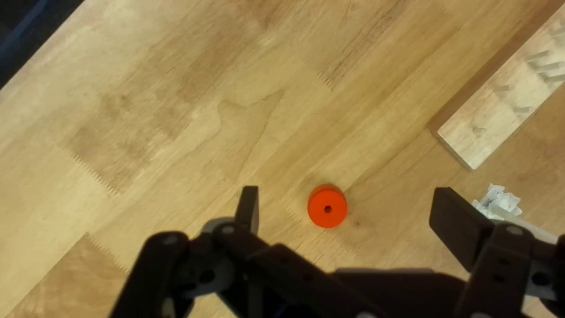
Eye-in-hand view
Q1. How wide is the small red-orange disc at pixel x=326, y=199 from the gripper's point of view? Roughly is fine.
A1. 4 cm

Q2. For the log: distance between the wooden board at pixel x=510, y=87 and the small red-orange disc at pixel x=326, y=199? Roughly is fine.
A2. 20 cm

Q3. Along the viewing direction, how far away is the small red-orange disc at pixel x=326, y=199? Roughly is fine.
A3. 30 cm

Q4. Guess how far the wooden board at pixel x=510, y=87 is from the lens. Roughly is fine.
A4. 30 cm

